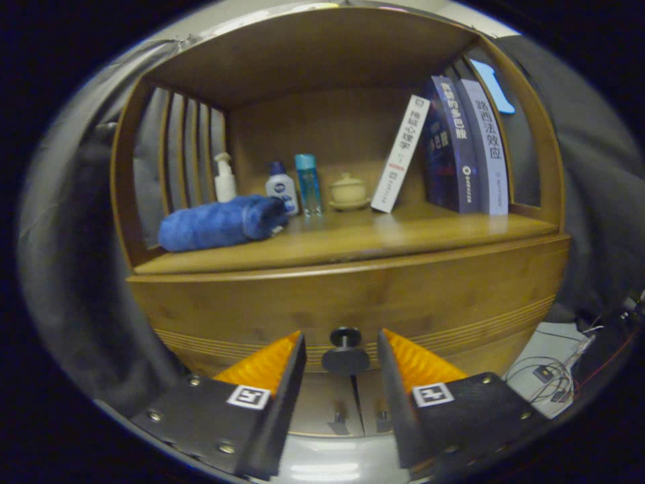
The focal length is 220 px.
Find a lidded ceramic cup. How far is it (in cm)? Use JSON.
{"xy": [349, 191], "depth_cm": 38.8}
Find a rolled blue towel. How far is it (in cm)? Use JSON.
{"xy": [220, 223], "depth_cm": 22.8}
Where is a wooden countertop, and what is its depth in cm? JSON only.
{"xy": [379, 238], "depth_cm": 20.2}
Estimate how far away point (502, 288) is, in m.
0.174
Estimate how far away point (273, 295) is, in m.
0.170
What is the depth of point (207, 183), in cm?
37.6
